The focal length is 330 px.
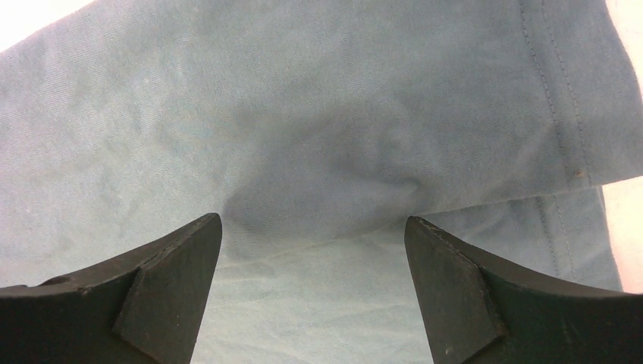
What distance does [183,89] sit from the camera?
13.7 centimetres

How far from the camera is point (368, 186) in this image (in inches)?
5.81

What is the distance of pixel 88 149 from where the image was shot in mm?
153

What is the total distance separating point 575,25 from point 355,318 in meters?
0.163

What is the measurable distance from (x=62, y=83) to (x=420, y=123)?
0.506 ft

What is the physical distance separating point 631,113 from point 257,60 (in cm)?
14.6

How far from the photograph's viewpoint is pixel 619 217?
0.143 meters

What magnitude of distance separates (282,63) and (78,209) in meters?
0.132

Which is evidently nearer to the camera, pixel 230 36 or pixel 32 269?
pixel 230 36

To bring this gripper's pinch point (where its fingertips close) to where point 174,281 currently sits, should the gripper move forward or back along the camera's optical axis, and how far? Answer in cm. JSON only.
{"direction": "back", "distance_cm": 5.0}

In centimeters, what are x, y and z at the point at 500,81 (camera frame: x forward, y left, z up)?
(12.5, -6.9, 3.8)

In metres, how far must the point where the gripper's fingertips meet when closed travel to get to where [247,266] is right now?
0.049

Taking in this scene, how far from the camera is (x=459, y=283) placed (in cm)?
9.2

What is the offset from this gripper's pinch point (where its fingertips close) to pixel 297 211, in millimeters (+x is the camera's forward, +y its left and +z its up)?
(7, 7, 4)

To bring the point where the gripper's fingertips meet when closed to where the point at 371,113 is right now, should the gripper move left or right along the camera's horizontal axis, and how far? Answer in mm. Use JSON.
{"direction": "right", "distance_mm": 24}

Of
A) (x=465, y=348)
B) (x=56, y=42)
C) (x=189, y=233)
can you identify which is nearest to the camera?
(x=465, y=348)

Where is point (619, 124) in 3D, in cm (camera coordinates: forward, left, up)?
(12.7, -11.8, 2.2)

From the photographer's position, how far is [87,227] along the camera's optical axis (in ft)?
0.566

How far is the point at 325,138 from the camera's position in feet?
0.461

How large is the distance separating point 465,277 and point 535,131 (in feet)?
0.258

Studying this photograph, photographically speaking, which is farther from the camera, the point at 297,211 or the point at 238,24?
the point at 297,211

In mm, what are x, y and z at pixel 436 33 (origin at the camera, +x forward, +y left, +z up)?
(120, -43, 54)

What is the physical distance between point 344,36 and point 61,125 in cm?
13.4

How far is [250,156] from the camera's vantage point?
14.7 cm

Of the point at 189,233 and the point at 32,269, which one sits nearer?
the point at 189,233

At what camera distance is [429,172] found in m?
0.142

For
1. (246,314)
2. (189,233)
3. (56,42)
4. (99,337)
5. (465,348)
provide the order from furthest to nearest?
(246,314) → (56,42) → (189,233) → (465,348) → (99,337)
